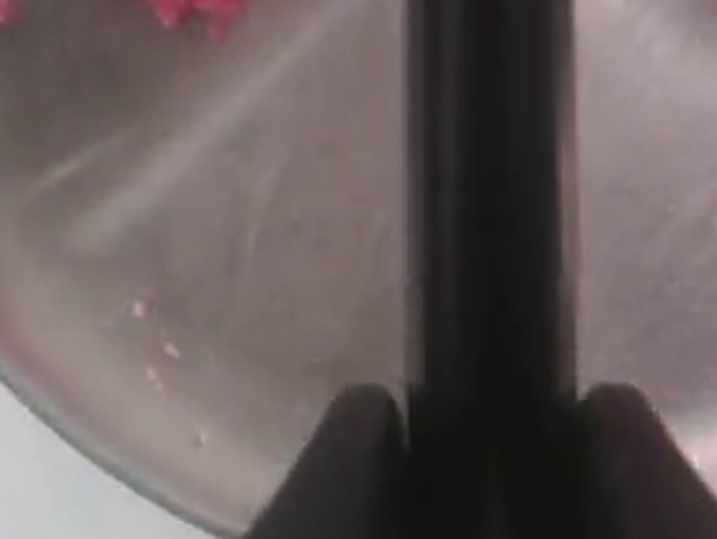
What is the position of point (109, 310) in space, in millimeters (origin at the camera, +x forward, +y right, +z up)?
(262, -50, -8)

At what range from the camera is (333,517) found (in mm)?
101

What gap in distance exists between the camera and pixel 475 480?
0.114 meters

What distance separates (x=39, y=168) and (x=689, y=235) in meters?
0.130

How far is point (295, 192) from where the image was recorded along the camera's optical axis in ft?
0.831

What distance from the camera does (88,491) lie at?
277mm

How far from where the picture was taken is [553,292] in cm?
11.5

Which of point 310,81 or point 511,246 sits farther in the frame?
point 310,81

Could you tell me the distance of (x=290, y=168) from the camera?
0.254 metres

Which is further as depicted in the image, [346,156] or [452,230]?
[346,156]

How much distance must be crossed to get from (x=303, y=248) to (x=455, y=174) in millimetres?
142

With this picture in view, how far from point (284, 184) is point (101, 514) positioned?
82 mm

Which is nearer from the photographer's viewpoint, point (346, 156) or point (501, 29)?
point (501, 29)

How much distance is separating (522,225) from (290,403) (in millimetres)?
147

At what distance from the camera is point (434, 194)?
11.4cm

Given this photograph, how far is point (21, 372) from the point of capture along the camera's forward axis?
10.24 inches

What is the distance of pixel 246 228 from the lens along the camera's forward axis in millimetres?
256

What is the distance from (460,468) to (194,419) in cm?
14.8

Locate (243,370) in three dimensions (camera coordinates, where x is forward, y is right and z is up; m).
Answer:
(0.256, -0.023, -0.020)

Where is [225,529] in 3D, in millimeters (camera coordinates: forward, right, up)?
(250, -25, -50)

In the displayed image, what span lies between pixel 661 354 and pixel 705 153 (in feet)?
0.127
